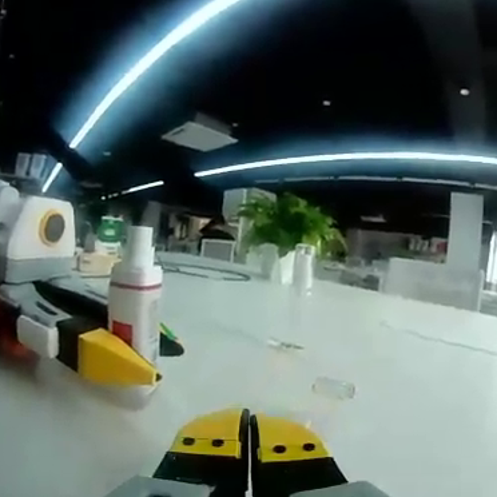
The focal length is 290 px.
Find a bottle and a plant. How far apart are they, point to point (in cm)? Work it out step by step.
Bottle: at (135, 277), depth ≈ 15.1 cm
Plant: at (287, 221), depth ≈ 91.8 cm
Difference across the image ≈ 25.1 cm
Depth difference = 91.8 - 15.1 = 76.7 cm
Distance = √(difference across the image² + depth difference²) = √(25.1² + 76.7²) = 80.7 cm
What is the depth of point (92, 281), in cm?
53.0
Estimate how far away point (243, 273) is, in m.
1.132
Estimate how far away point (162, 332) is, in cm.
18.6
